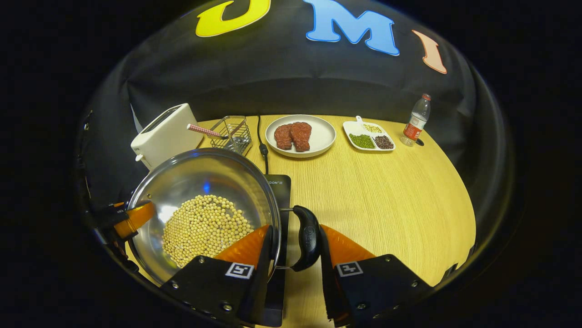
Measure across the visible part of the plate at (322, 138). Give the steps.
Real size ~ 20.3 cm
Edge pixels: (265, 135), (336, 135)
Size in pixels = 336 - 265 = 71 px
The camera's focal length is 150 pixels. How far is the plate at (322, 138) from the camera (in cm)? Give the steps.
Depth = focal length * real size / size in pixels = 150 * 20.3 / 71 = 42.9 cm
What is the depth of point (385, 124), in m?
0.486
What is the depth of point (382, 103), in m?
0.443
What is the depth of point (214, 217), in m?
0.184
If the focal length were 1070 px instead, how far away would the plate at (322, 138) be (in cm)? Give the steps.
Depth = focal length * real size / size in pixels = 1070 * 20.3 / 71 = 305.9 cm
